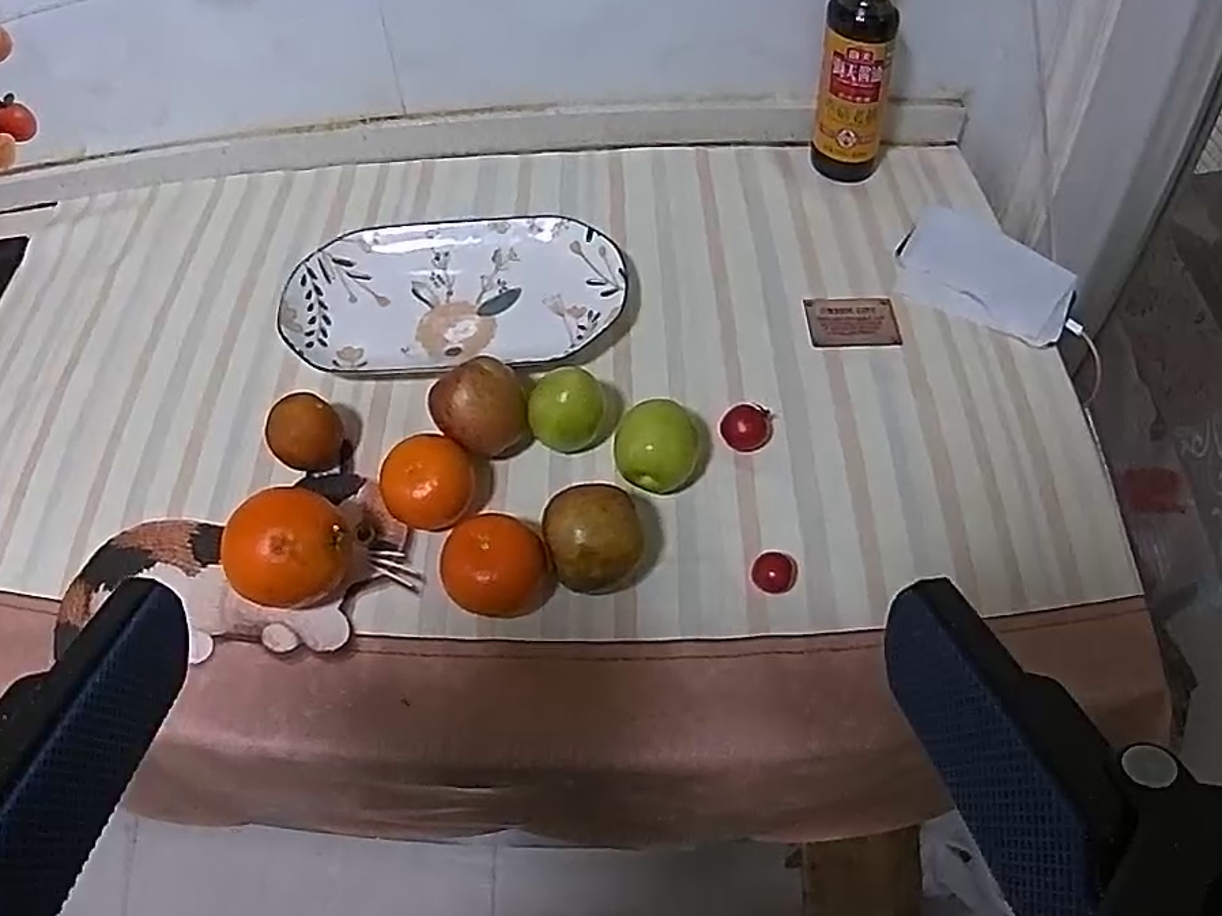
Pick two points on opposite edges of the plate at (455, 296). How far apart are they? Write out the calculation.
True size ~ 28.7 cm
Opposite edges: (275, 310), (638, 282)
Size in pixels = sqrt((638 - 275)**2 + (310 - 282)**2) = 364 px
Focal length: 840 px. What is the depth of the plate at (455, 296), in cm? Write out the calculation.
Distance from the camera = focal length * true size / size in pixels = 840 * 28.7 / 364 = 66.2 cm
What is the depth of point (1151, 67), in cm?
51.6
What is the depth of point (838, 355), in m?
0.601
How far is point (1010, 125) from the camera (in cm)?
72.5
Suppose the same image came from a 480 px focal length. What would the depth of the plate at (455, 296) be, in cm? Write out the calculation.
Distance from the camera = focal length * true size / size in pixels = 480 * 28.7 / 364 = 37.8 cm
